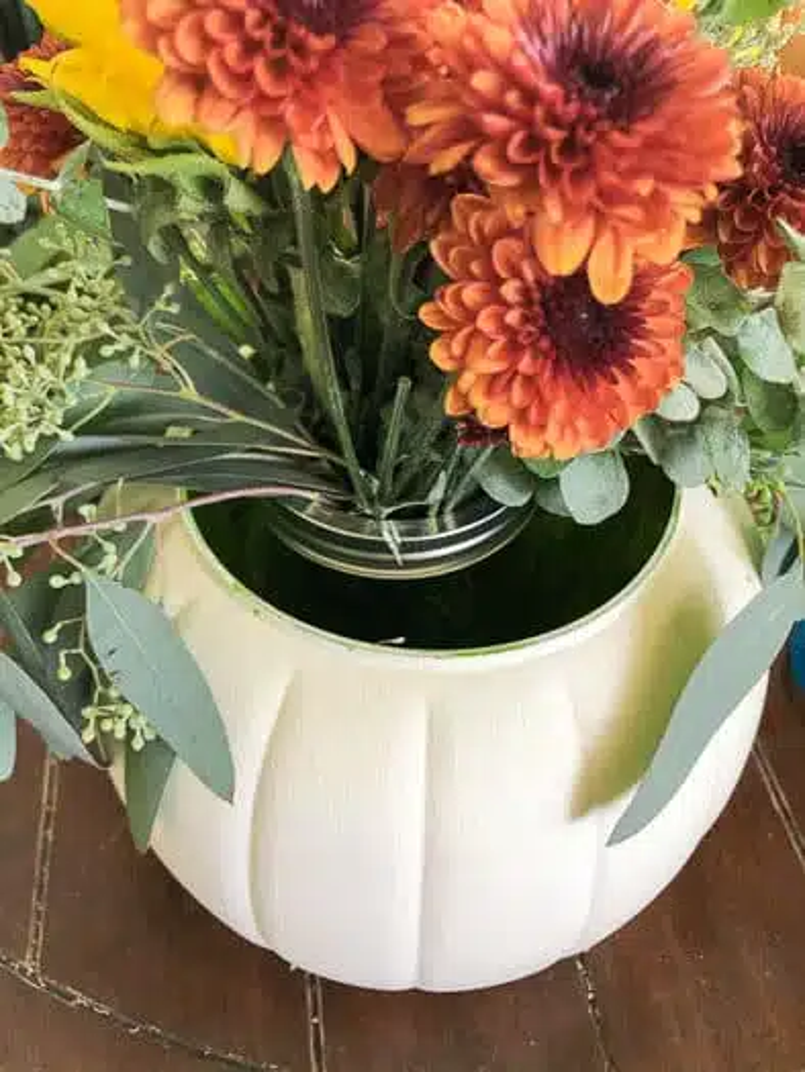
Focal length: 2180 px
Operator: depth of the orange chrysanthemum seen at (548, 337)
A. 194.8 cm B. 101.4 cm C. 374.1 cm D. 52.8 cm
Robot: D
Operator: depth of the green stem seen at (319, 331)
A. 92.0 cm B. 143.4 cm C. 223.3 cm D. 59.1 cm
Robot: D
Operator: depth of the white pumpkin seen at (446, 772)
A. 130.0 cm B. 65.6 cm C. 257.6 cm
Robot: B
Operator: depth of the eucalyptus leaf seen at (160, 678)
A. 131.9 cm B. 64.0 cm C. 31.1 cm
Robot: B
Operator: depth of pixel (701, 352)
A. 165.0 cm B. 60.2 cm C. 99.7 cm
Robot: B
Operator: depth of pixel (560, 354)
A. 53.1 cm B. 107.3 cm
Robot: A
